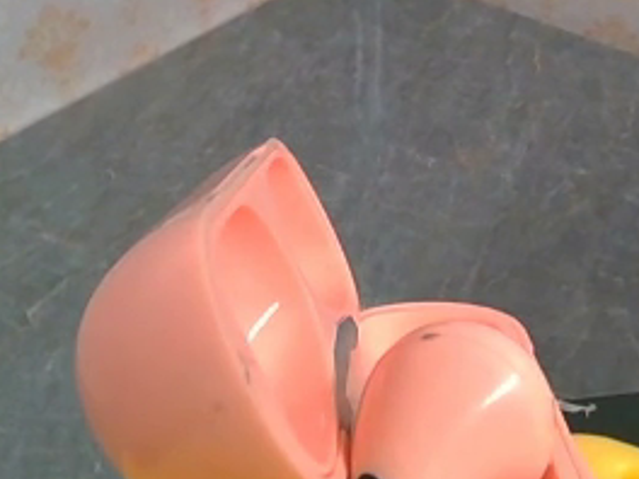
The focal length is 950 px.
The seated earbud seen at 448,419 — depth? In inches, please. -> 2.6 inches
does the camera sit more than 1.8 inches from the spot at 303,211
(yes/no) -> yes
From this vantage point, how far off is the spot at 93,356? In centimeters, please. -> 6.2 centimeters
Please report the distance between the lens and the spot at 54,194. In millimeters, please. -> 630 millimeters
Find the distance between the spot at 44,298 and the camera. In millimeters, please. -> 561 millimeters
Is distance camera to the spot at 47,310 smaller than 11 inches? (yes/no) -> no
